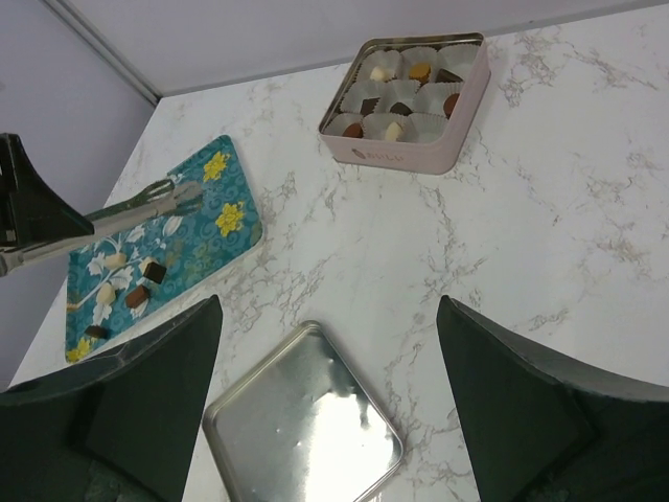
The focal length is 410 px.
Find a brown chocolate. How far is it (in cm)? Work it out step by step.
Location: (140, 293)
Edges: (127, 304), (148, 288)
Apparent size = sqrt((148 - 127)^2 + (304 - 288)^2) = 26 px
Physical size: about 3.8 cm
Distance = focal length * physical size / apparent size = 410 * 3.8 / 26 = 59.9 cm
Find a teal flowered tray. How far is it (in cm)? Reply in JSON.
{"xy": [193, 245], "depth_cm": 63.1}
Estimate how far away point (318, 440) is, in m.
0.420
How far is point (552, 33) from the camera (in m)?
0.532
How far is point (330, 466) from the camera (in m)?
0.403
